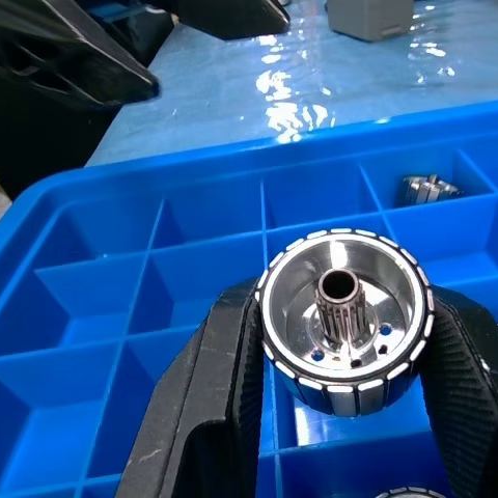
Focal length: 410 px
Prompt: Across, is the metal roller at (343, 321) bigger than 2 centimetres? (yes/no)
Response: Yes

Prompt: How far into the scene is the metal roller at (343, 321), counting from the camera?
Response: I'd estimate 8 centimetres.

